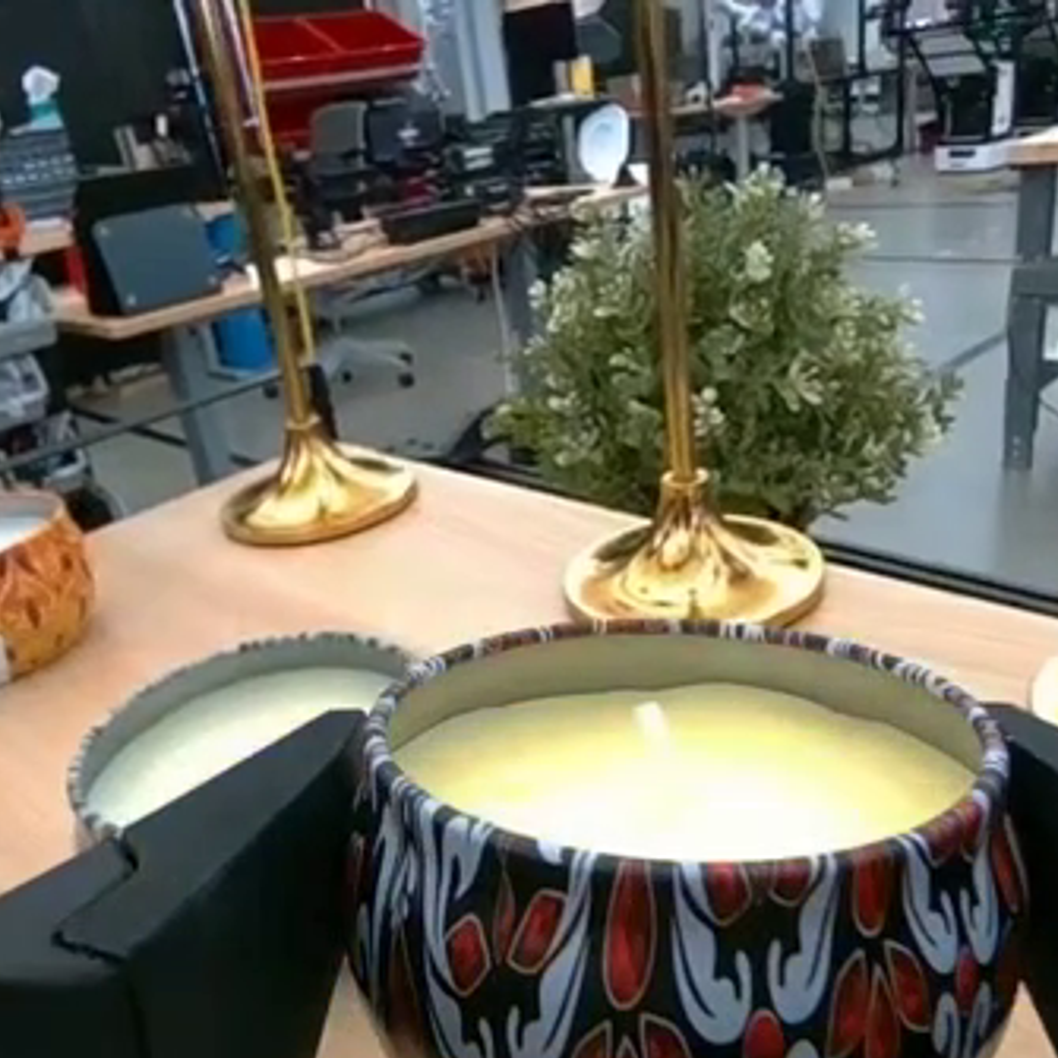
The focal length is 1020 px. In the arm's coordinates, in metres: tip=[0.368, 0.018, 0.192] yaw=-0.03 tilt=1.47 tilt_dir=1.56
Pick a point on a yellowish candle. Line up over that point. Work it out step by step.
Yellowish candle: at (705, 772)
Spot straight below the gripper: (659, 747)
Error right in the image ≈ 0.004 m
Error up in the image ≈ -0.008 m
Image right, in the arm's axes = (cos(yaw), sin(yaw)) = (cos(-0.03), sin(-0.03)) = (1.000, -0.030)
Image up, in the arm's axes = (-sin(yaw), cos(yaw)) = (0.030, 1.000)
Move = error right * image right + error up * image up = 0.004 * (1.000, -0.030) + (-0.008) * (0.030, 1.000) = (0.004, -0.008) m
Goal = tip + move = (0.368, 0.018) + (0.004, -0.008) = (0.372, 0.010) m
Distance to move = sqrt(0.004^2 + (-0.008)^2) = 0.009 m
Lined up before the move (within 0.02 m)? 0.009 < 0.02, so yes
